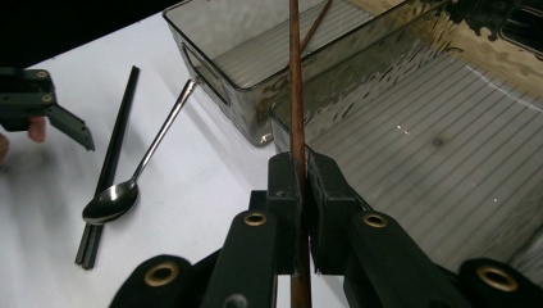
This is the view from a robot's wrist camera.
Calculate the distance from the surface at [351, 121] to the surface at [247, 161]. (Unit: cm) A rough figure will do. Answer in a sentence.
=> The vector from the surface at [351, 121] to the surface at [247, 161] has a length of 11 cm.
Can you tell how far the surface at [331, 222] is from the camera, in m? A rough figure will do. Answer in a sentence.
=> The surface at [331, 222] sits 0.07 m from the camera.
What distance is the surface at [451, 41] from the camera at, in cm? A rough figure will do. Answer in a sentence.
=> The surface at [451, 41] lies at roughly 31 cm from the camera.
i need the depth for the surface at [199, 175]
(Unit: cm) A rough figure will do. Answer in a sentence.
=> The surface at [199, 175] sits 26 cm from the camera.
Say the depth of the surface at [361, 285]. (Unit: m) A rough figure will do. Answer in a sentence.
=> The depth of the surface at [361, 285] is 0.06 m.
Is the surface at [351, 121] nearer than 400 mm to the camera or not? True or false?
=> True.
